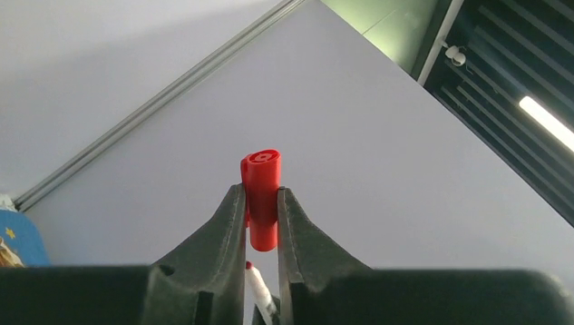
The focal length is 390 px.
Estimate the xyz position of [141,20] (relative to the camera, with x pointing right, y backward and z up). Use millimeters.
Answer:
(-299, -778, 293)

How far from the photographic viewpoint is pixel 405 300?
0.107 ft

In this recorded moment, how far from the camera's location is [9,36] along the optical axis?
62.3 centimetres

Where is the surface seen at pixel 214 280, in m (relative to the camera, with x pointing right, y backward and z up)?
(-0.012, -0.067, -0.020)

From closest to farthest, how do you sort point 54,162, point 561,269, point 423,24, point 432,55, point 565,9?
point 561,269, point 54,162, point 565,9, point 423,24, point 432,55

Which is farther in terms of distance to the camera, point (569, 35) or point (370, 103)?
point (569, 35)

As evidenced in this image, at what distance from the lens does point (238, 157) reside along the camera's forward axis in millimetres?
952

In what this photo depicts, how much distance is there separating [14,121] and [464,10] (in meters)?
2.283

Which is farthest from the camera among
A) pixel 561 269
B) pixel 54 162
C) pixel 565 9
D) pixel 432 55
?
pixel 432 55

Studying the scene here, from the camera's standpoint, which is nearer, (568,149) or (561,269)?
(561,269)

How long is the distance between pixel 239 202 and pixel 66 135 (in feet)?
3.016

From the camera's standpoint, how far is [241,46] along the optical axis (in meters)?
1.031

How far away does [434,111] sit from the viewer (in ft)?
3.083

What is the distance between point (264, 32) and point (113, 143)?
497 mm

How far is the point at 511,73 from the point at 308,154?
6.372ft

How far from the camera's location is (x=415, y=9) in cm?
210.2

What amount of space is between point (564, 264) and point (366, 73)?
0.584 m

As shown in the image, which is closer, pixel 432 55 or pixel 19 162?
pixel 19 162

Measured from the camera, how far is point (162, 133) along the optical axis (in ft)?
3.233

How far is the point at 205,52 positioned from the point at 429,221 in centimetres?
67.2

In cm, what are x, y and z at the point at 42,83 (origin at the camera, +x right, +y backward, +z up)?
(-48.2, -73.5, 15.4)

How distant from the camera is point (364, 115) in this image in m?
0.950

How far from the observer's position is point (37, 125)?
81.1cm
